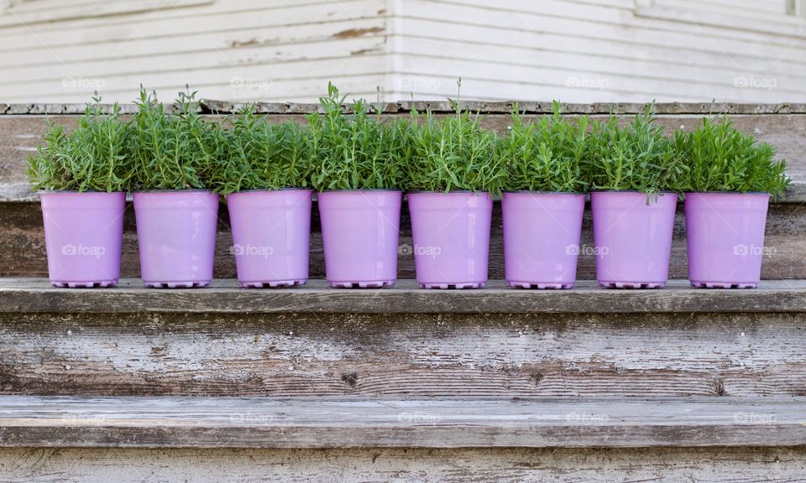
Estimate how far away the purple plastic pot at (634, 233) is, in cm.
279.4
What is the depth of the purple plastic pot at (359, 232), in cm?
278.6
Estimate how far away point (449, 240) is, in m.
2.782
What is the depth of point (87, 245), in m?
2.806
